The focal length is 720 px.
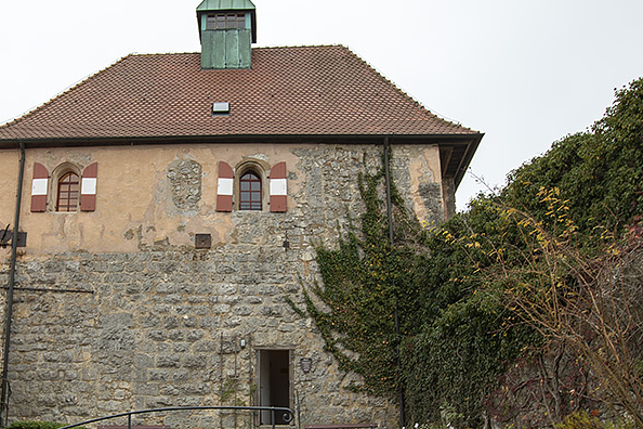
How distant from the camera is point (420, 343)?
1404 cm

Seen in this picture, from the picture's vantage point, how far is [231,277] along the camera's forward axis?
16.0 m

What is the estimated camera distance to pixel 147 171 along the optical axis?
1640 centimetres

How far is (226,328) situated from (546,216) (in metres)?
7.37

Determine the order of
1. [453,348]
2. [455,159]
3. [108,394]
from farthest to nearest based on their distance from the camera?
[455,159]
[108,394]
[453,348]

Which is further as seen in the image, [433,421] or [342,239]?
[342,239]

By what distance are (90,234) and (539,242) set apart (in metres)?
10.4

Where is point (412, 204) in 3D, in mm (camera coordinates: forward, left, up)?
(16868, -2007, 197)

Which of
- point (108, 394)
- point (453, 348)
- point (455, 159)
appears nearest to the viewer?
point (453, 348)

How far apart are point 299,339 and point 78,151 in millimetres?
6788

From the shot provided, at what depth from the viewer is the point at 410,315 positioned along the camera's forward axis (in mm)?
15483

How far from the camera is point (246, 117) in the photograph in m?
17.4

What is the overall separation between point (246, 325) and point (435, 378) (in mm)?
4586

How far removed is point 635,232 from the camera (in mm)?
9038

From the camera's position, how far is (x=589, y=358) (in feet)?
24.2

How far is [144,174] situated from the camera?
16.4m

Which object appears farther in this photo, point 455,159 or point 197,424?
point 455,159

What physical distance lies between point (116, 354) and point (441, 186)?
833 centimetres

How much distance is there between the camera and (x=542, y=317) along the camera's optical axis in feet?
28.7

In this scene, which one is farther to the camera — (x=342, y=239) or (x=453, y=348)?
(x=342, y=239)

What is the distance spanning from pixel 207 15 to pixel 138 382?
33.7 ft

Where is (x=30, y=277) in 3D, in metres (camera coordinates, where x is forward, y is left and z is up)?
(15.46, 6.60, -1.42)

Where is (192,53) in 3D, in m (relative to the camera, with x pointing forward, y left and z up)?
(20.10, 3.68, 4.45)
